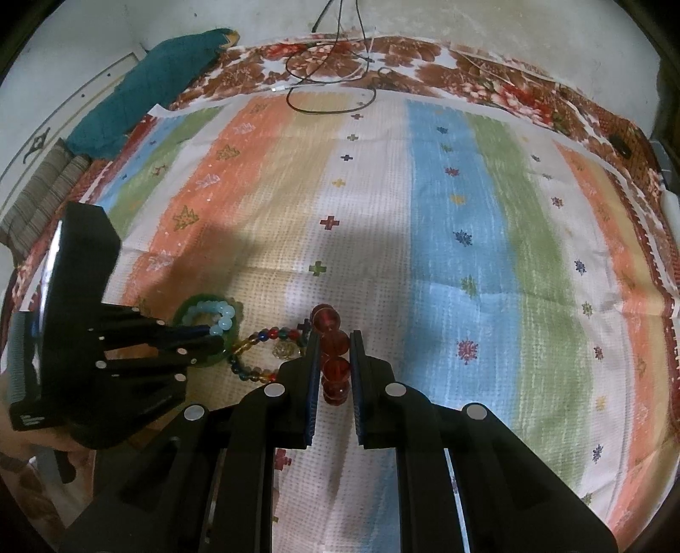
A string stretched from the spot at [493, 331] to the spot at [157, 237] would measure 0.391 m.
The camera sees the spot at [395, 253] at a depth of 0.243 m.
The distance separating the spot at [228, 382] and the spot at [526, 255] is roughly 0.326 m.
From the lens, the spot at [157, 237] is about 0.274 m away.
